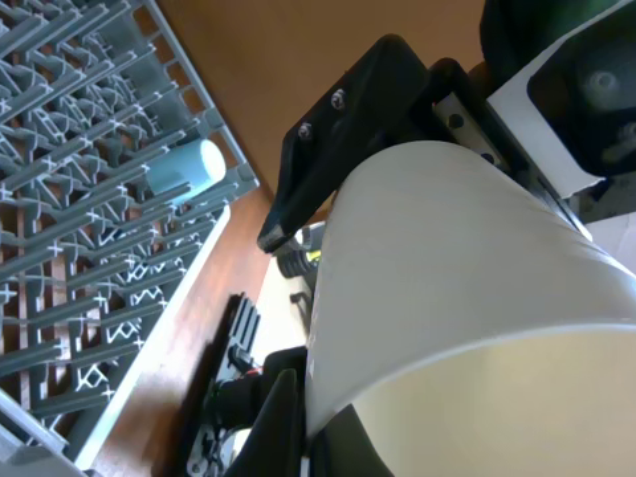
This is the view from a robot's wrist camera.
The estimated depth of pixel (138, 159) from the camera is 20.1 inches.
The depth of pixel (406, 21) is 30.9 inches.
The distance between the lens and pixel (525, 270) is 2.6 inches.
Seen from the camera, pixel (369, 92) lies at a depth of 5.5 inches.
The z-distance from the camera to pixel (188, 386) is 21.6 inches.
Pixel (138, 159) and pixel (375, 363) are 20.2 inches apart.
From the viewpoint of this photo, pixel (375, 363) is 2.4 inches away.
Taking depth into account, pixel (406, 21) and pixel (525, 270) are 32.9 inches apart.
